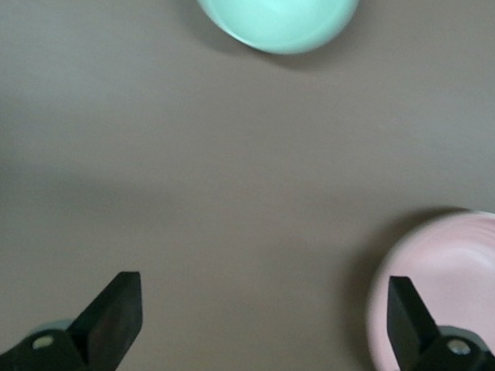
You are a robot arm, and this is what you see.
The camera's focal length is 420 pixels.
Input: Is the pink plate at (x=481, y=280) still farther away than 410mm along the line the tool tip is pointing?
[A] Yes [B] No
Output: [B]
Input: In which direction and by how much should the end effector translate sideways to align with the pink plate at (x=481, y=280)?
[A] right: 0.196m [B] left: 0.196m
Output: [A]
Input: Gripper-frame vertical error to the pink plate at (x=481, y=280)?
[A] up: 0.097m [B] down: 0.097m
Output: [B]
